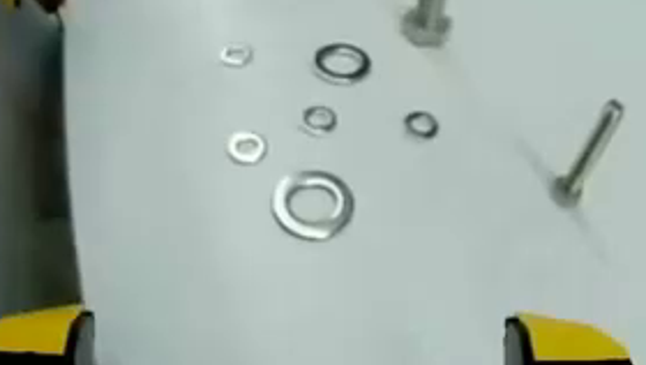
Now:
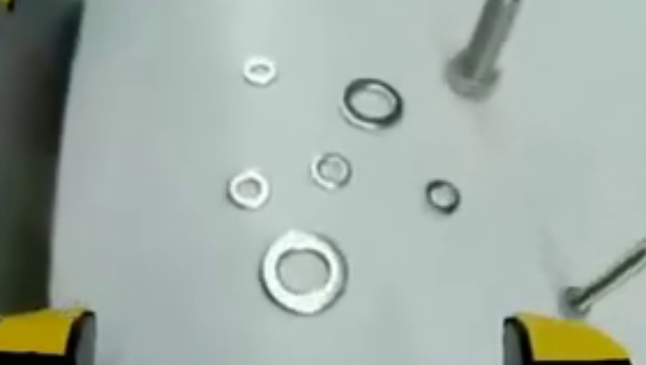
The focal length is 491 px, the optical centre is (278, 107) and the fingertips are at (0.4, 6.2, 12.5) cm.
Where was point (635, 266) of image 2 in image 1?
[607, 130]
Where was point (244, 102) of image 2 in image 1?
[226, 81]
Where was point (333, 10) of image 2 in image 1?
out of view
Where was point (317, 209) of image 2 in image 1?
[311, 152]
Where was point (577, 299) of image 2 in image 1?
[567, 184]
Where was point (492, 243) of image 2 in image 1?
[473, 160]
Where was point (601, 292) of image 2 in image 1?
[586, 167]
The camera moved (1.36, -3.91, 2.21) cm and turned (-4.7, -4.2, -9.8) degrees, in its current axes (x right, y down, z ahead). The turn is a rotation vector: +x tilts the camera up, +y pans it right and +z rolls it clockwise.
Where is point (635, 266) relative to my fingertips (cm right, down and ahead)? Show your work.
Same point in image 1: (607, 130)
Lens distortion: too large to triangulate
Depth ≈ 14.3 cm
Right of the camera ≈ 13.6 cm
Down from the camera ≈ 6.1 cm
From the fingertips = (right, down, depth) - fingertips = (13.6, 6.1, 14.3) - (0.4, 6.2, 12.5) = (13.2, -0.1, 1.8) cm
Between the fingers? no
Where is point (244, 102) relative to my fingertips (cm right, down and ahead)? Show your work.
Same point in image 1: (226, 81)
Lens distortion: small
Without the rotation = (226, 81) rotated by (4.7, 4.2, 9.8) degrees = (270, 35)
Shift in y = 35 - 102 = -67 px
Pixels from centre = 35 - 107 = -72 px
Depth = (focal length · move down - pixels from centre · move ahead) / shift = (491 · (-3.91) - (-72) · 2.21) / (-67) = (-1919.81 - (-159.12)) / (-67) = -1760.69 / (-67) = 26.3 cm
Right of the camera = (x - centre x) · depth / focal length = (244 - 278) · 26.3 / 491 = -1.8 cm
Down from the camera = (y - centre y) · depth / focal length = (102 - 107) · 26.3 / 491 = -0.3 cm
From the fingertips = (right, down, depth) - fingertips = (-1.8, -0.3, 26.3) - (0.4, 6.2, 12.5) = (-2.2, -6.5, 13.8) cm
Between the fingers? no
